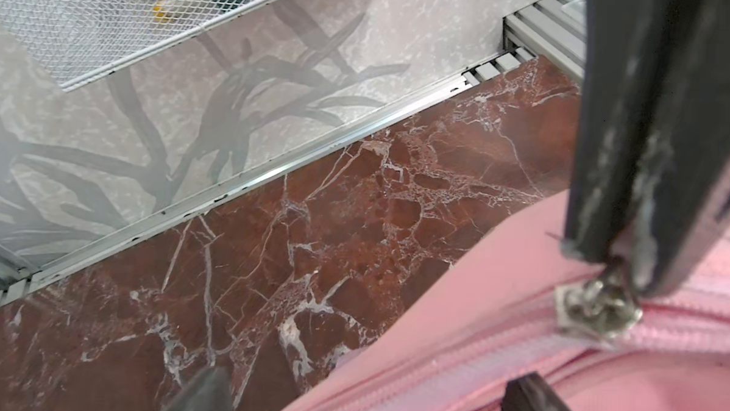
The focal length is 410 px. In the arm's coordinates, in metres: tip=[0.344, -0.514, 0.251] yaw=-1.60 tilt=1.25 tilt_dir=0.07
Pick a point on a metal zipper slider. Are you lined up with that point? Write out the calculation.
Metal zipper slider: at (597, 307)
Going straight down, the gripper lands at: (365, 386)
Error right in the picture: about 0.047 m
Error up in the picture: about 0.000 m
Picture right, in the arm's axes = (cos(yaw), sin(yaw)) = (cos(-1.60), sin(-1.60)) = (-0.029, -1.000)
Picture up, in the arm's axes = (-sin(yaw), cos(yaw)) = (1.000, -0.029)
Move = error right * picture right + error up * picture up = 0.047 * (-0.029, -1.000) + 0.000 * (1.000, -0.029) = (-0.001, -0.047) m
Target = tip + move = (0.344, -0.514) + (-0.001, -0.047) = (0.343, -0.561) m
Length of the move = sqrt((-0.001)^2 + (-0.047)^2) = 0.047 m
Lined up (within 0.02 m)? 0.047 >= 0.02, so no
